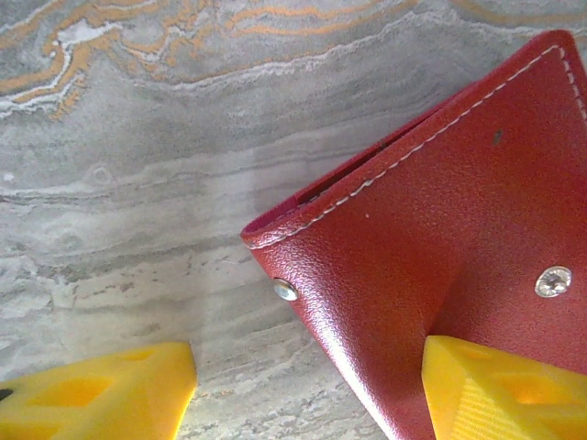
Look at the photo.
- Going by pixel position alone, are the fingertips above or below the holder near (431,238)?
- Below.
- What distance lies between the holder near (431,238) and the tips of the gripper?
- 1.7 in.
